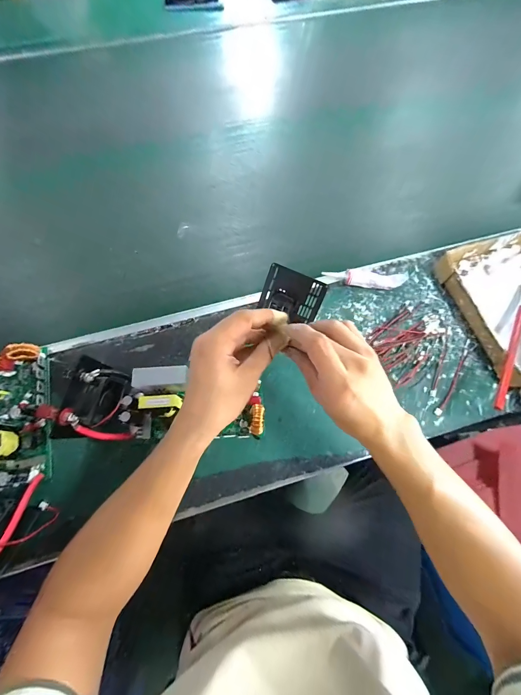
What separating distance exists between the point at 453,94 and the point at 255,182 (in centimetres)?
95.5

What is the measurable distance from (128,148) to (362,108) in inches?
45.52

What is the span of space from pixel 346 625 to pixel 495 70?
1.946 metres

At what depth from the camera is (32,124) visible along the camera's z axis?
0.870 m

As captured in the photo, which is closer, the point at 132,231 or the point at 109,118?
the point at 109,118

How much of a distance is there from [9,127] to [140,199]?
0.521 meters

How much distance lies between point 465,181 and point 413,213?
10.08 inches

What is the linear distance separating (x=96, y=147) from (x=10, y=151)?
12.43 inches

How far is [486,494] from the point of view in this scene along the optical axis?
32.01 inches

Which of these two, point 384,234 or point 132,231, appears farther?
point 384,234

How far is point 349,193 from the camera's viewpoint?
166.0cm

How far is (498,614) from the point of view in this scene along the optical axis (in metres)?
0.265

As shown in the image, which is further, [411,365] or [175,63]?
[175,63]

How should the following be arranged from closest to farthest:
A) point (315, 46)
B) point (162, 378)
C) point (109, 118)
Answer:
point (162, 378) → point (109, 118) → point (315, 46)

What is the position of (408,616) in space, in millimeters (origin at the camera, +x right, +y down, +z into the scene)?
(229, 415, 455)

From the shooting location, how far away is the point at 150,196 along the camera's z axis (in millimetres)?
1327

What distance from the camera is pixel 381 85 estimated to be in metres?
1.384

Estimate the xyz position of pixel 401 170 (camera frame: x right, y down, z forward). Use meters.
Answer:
(0.765, -0.955, 1.594)

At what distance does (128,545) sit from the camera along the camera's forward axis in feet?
0.895

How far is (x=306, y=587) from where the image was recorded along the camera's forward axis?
0.411 meters

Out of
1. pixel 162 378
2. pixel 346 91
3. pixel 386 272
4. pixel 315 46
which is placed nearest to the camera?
pixel 162 378

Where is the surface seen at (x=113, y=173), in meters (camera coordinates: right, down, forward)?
(-0.572, -0.679, 1.149)

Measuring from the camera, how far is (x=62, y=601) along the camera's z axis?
0.264 m
